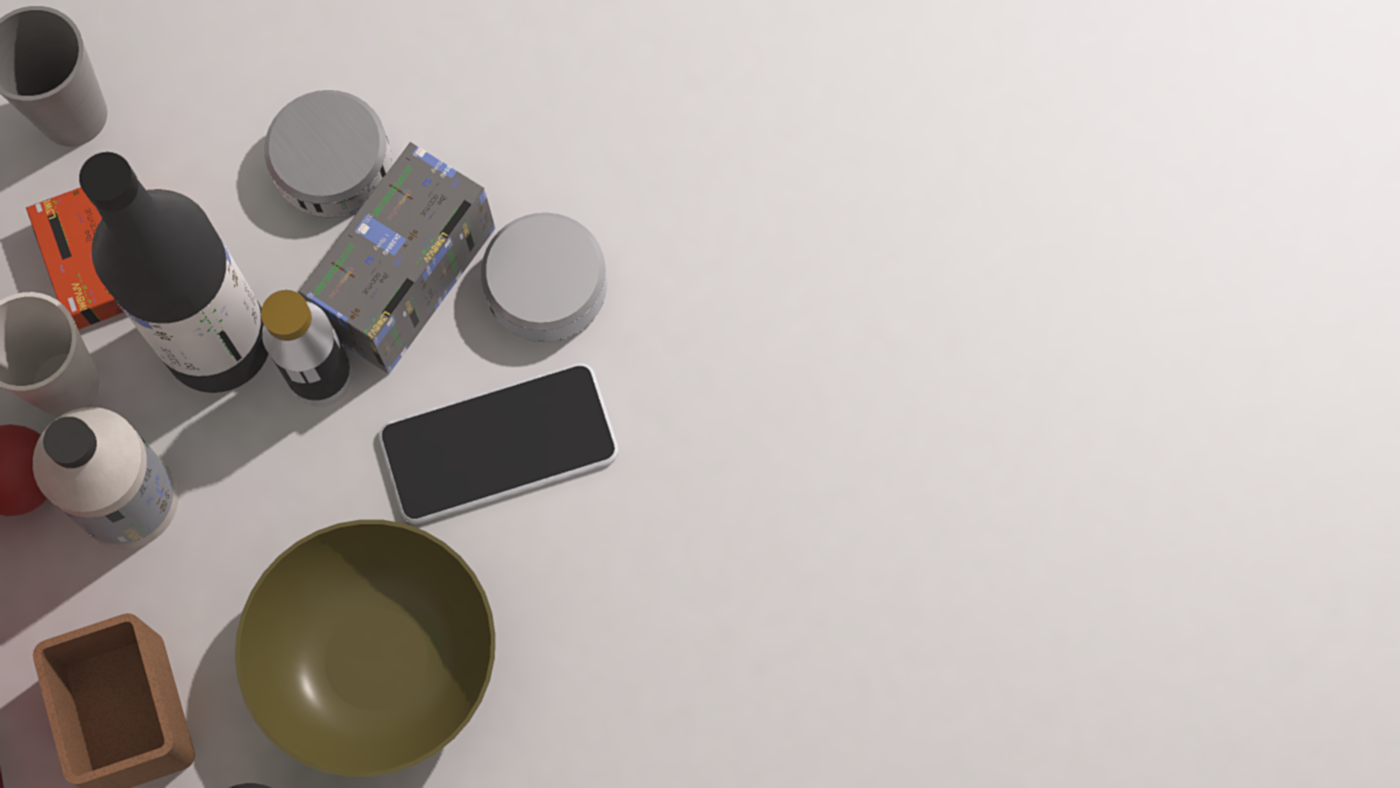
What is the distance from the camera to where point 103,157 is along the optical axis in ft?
4.400

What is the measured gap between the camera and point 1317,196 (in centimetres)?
164.5

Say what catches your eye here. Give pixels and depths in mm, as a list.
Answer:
- bottle (305, 349): 1510 mm
- bin (113, 704): 1551 mm

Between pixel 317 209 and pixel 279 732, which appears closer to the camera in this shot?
pixel 279 732

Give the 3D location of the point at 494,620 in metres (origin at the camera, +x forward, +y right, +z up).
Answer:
(1.567, -0.137, -0.151)

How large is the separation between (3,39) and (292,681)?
1.569 feet

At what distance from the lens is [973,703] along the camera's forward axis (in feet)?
5.072

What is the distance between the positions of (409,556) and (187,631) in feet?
0.520

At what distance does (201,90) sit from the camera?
1680mm

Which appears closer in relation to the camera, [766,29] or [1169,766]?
[1169,766]

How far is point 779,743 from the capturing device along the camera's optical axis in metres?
1.540

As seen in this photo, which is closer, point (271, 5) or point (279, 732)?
point (279, 732)

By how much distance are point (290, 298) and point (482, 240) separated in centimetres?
18.7

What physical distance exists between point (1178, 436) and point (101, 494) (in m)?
0.711

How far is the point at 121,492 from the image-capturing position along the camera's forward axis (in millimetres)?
1485

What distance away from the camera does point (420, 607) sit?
156.4 cm

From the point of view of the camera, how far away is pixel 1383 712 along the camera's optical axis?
1.540 metres

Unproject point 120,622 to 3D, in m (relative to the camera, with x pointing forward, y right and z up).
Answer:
(1.506, -0.371, -0.146)
